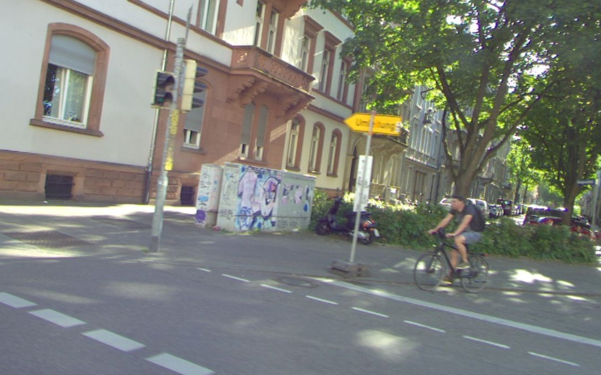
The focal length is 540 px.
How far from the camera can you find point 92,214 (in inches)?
474

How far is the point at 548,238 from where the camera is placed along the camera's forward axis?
62.2 feet

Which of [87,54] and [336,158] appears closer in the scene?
[87,54]

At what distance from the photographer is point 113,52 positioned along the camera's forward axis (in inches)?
562

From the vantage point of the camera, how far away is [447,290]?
10704 millimetres

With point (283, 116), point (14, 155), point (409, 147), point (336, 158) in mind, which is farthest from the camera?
point (409, 147)

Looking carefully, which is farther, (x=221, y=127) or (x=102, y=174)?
(x=221, y=127)

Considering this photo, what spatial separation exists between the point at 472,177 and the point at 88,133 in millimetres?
15101

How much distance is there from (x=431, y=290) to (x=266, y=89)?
1221 centimetres

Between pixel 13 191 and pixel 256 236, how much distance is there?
5.81 meters

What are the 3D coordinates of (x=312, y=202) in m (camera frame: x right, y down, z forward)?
(0.33, 0.44, 16.26)

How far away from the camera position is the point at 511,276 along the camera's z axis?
46.3 ft

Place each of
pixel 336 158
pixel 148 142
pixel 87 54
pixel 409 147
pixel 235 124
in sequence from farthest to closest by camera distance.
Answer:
pixel 409 147 > pixel 336 158 > pixel 235 124 > pixel 148 142 > pixel 87 54

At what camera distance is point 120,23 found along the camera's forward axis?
14.1 m

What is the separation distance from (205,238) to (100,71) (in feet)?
19.4

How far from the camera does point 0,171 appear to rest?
11.6 m

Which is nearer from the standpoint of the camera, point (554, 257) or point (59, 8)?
point (59, 8)

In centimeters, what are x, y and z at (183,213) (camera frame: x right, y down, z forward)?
(-347, 73, 1576)

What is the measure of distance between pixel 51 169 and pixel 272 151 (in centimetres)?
1121

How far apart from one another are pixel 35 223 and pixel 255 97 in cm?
1251

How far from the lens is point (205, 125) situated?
60.5 feet

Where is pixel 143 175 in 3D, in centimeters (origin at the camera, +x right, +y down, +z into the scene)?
(-475, -35, 1595)

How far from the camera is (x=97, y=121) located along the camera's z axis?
14096mm
